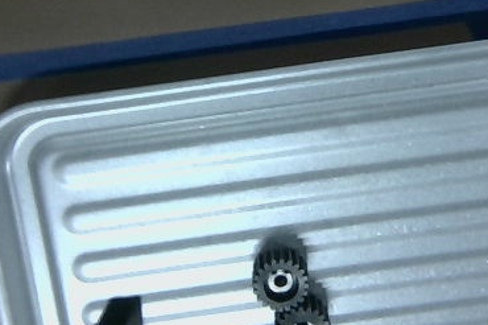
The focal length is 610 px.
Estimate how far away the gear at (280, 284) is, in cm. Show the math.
True size ~ 2.3 cm
Edge pixels: (274, 247), (285, 310)
Apparent size = sqrt((285 - 274)**2 + (310 - 247)**2) = 64 px
Distance from the camera = focal length * true size / apparent size = 610 * 2.3 / 64 = 21.9 cm
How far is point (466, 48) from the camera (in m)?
0.225
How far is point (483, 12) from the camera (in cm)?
23.2
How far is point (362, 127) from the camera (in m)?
0.233
